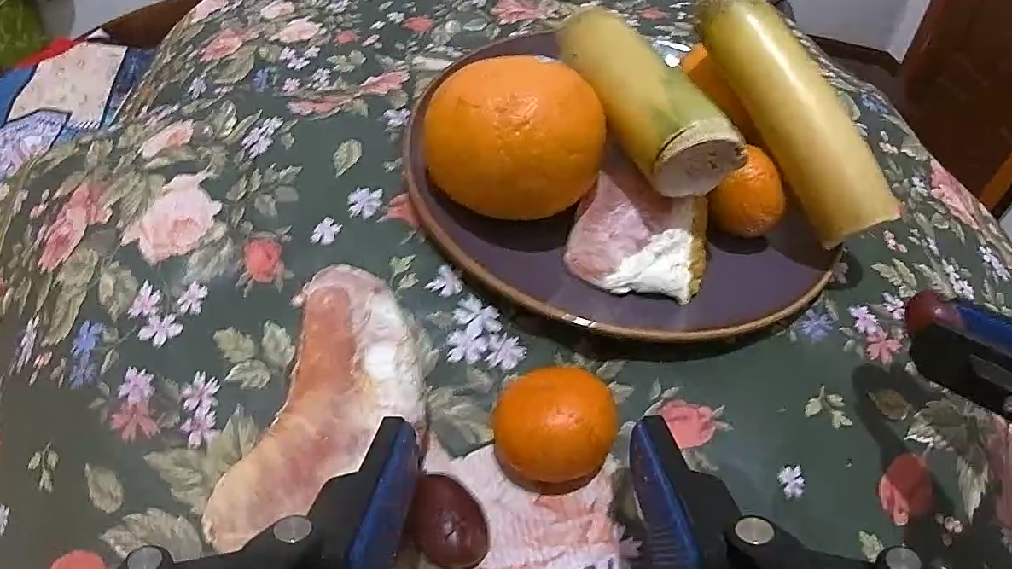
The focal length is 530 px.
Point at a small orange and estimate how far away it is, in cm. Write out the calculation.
Location: (555, 422)
Edge pixels: (524, 483), (582, 368)
Size in the image = √((582 - 524)² + (483 - 368)²) = 129 px
Real size ≈ 3.3 cm
Distance from the camera = focal length × real size / size in the image = 530 × 3.3 / 129 = 13.6 cm
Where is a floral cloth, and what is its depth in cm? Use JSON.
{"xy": [109, 329], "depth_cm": 13.9}
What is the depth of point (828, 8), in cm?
153.2
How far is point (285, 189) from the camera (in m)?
0.193
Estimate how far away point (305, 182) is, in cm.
19.6
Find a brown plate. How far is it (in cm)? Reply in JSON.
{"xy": [769, 280], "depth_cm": 18.3}
